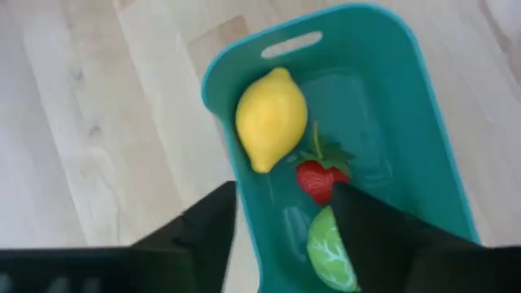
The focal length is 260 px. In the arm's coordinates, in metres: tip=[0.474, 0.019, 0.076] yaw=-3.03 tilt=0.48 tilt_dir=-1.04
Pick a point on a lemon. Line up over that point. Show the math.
Lemon: pixel (271, 118)
Spot straight below the gripper: (297, 187)
Error right in the picture: about -0.013 m
Error up in the picture: about 0.040 m
Picture right, in the arm's axes = (cos(yaw), sin(yaw)) = (cos(-3.03), sin(-3.03)) = (-0.994, -0.111)
Picture up, in the arm's axes = (-sin(yaw), cos(yaw)) = (0.111, -0.994)
Move = error right * picture right + error up * picture up = -0.013 * (-0.994, -0.111) + 0.040 * (0.111, -0.994) = (0.017, -0.038) m
Target = tip + move = (0.474, 0.019) + (0.017, -0.038) = (0.491, -0.019) m
Distance to move = sqrt(0.017^2 + (-0.038)^2) = 0.042 m
Lined up to begin with (within 0.02 m)? 0.042 >= 0.02, so no
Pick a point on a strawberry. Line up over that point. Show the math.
Strawberry: pixel (317, 176)
Spot straight below the gripper: (297, 187)
Error right in the picture: about 0.012 m
Error up in the picture: about 0.007 m
Picture right, in the arm's axes = (cos(yaw), sin(yaw)) = (cos(-3.03), sin(-3.03)) = (-0.994, -0.111)
Picture up, in the arm's axes = (-sin(yaw), cos(yaw)) = (0.111, -0.994)
Move = error right * picture right + error up * picture up = 0.012 * (-0.994, -0.111) + 0.007 * (0.111, -0.994) = (-0.011, -0.008) m
Target = tip + move = (0.474, 0.019) + (-0.011, -0.008) = (0.463, 0.011) m
Distance to move = sqrt((-0.011)^2 + (-0.008)^2) = 0.014 m
Lined up to begin with (within 0.02 m)? 0.014 < 0.02, so yes
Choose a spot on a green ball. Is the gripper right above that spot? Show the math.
Green ball: pixel (330, 252)
Spot straight below the gripper: (297, 187)
Error right in the picture: about 0.018 m
Error up in the picture: about -0.031 m
Picture right, in the arm's axes = (cos(yaw), sin(yaw)) = (cos(-3.03), sin(-3.03)) = (-0.994, -0.111)
Picture up, in the arm's axes = (-sin(yaw), cos(yaw)) = (0.111, -0.994)
Move = error right * picture right + error up * picture up = 0.018 * (-0.994, -0.111) + (-0.031) * (0.111, -0.994) = (-0.021, 0.029) m
Target = tip + move = (0.474, 0.019) + (-0.021, 0.029) = (0.453, 0.048) m
Distance to move = sqrt((-0.021)^2 + 0.029^2) = 0.036 m
Lined up (within 0.02 m)? 0.036 >= 0.02, so no
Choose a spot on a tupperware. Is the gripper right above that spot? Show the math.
Tupperware: pixel (216, 74)
Spot straight below the gripper: (297, 187)
Error right in the picture: about -0.038 m
Error up in the picture: about 0.061 m
Picture right, in the arm's axes = (cos(yaw), sin(yaw)) = (cos(-3.03), sin(-3.03)) = (-0.994, -0.111)
Picture up, in the arm's axes = (-sin(yaw), cos(yaw)) = (0.111, -0.994)
Move = error right * picture right + error up * picture up = -0.038 * (-0.994, -0.111) + 0.061 * (0.111, -0.994) = (0.045, -0.056) m
Target = tip + move = (0.474, 0.019) + (0.045, -0.056) = (0.519, -0.037) m
Distance to move = sqrt(0.045^2 + (-0.056)^2) = 0.072 m
Lined up (within 0.02 m)? 0.072 >= 0.02, so no
